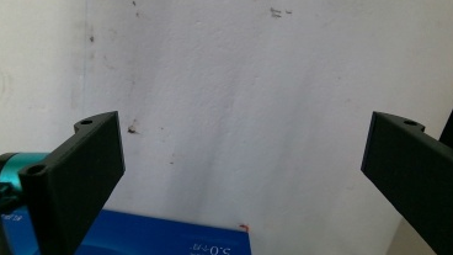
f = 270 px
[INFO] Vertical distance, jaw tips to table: 10.1 cm.
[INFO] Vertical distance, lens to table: 20.7 cm.
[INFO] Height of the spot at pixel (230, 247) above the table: 2.5 cm.
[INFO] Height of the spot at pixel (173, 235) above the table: 1.9 cm.
